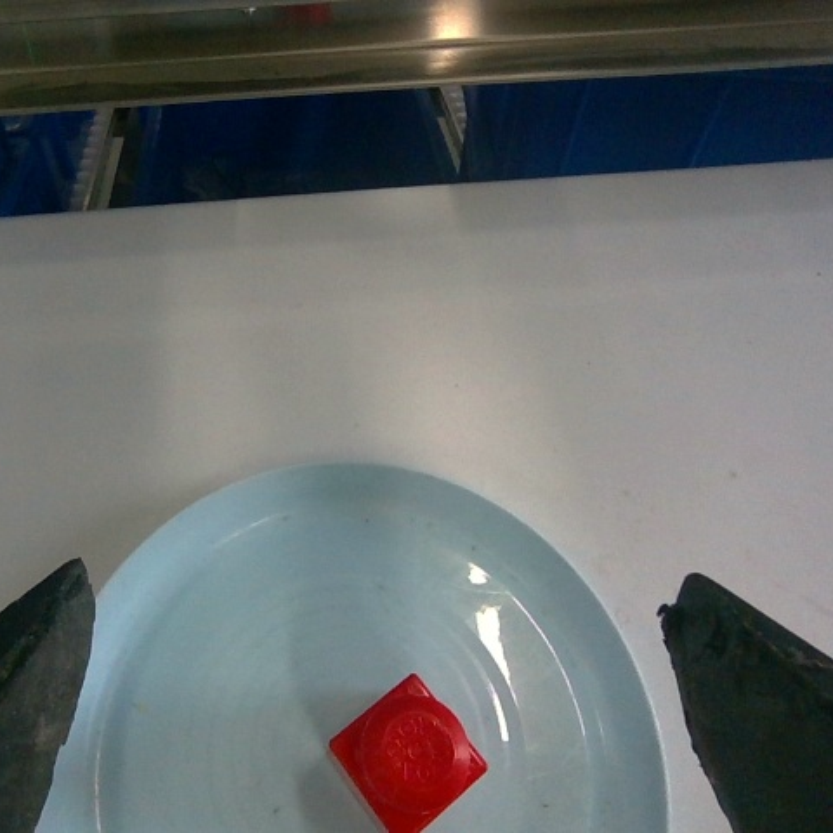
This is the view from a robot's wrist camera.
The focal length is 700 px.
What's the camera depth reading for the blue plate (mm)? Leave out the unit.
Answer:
222
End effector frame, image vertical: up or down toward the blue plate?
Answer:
down
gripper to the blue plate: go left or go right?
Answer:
left
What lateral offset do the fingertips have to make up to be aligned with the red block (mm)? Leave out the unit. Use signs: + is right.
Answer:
13
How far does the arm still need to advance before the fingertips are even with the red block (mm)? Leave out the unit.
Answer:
29
